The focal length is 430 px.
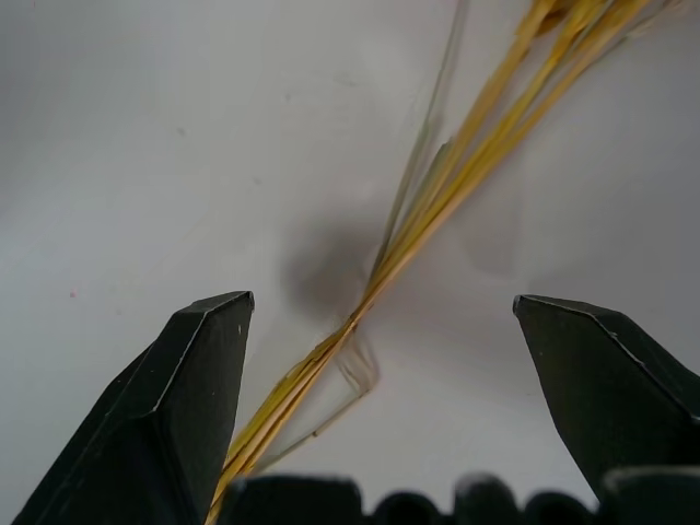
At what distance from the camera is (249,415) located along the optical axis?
0.424 ft

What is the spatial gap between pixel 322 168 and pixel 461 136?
38 millimetres

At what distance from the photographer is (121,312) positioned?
0.424ft

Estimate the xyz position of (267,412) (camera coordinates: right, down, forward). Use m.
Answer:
(-0.023, 0.046, 0.129)

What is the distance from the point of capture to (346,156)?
118 millimetres

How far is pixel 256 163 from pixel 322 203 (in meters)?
0.022

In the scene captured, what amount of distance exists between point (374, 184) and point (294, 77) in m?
0.036

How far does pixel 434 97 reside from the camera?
11.4 centimetres

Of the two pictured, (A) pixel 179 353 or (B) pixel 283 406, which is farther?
(B) pixel 283 406

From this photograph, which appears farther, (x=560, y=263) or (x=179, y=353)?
(x=560, y=263)

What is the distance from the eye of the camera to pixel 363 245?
12.0cm

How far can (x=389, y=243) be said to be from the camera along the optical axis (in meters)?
0.120

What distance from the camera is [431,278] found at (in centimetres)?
12.0

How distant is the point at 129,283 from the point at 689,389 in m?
0.133

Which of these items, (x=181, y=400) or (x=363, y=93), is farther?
(x=363, y=93)

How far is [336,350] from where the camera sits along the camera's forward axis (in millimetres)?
125

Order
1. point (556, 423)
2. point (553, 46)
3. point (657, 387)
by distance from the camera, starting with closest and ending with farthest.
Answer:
point (657, 387) → point (556, 423) → point (553, 46)

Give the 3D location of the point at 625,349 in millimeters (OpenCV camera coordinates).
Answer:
(45, 14, 69)

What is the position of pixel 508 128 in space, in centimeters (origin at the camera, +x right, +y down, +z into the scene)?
(4.3, -3.5, 11.3)

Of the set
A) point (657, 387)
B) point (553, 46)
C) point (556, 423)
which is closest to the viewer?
point (657, 387)

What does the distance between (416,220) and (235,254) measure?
0.170 ft

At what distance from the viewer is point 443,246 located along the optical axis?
0.119m

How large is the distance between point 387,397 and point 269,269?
51 mm
